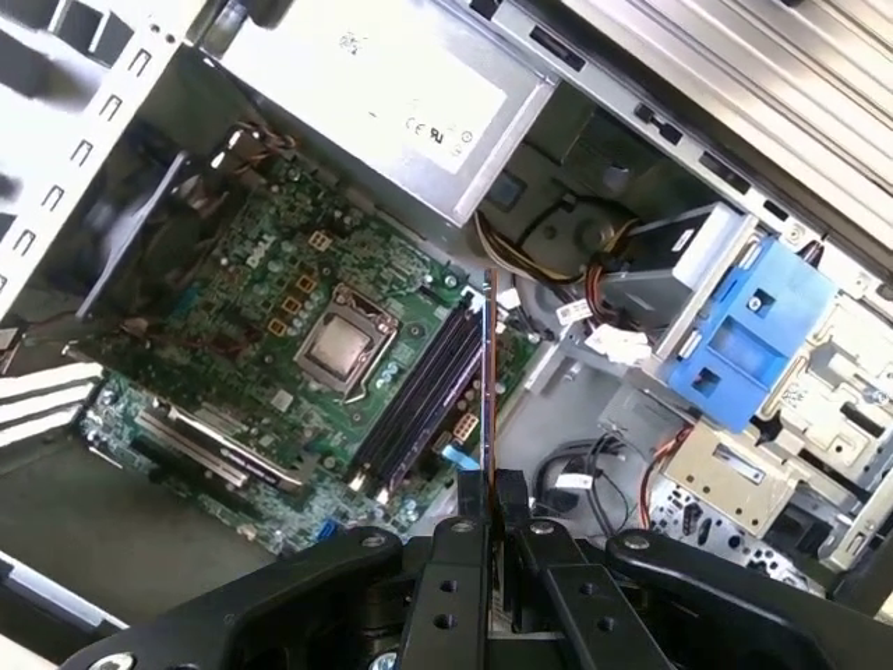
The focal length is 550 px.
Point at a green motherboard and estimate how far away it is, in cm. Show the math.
Position in the image: (299, 328)
Opposite edges: (204, 507), (388, 224)
Size in pixels = √((388 - 204)² + (507 - 224)²) = 338 px
Actual size ≈ 24.4 cm
Distance from the camera = focal length × actual size / size in pixels = 550 × 24.4 / 338 = 39.7 cm
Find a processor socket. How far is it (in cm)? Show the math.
Position in the image: (355, 331)
Opposite edges: (324, 384), (372, 303)
Size in pixels = √((372 - 324)² + (384 - 303)²) = 94 px
Actual size ≈ 6.6 cm
Distance from the camera = focal length × actual size / size in pixels = 550 × 6.6 / 94 = 38.6 cm
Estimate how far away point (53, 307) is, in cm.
26.3
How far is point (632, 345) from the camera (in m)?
0.280
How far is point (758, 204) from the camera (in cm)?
24.6
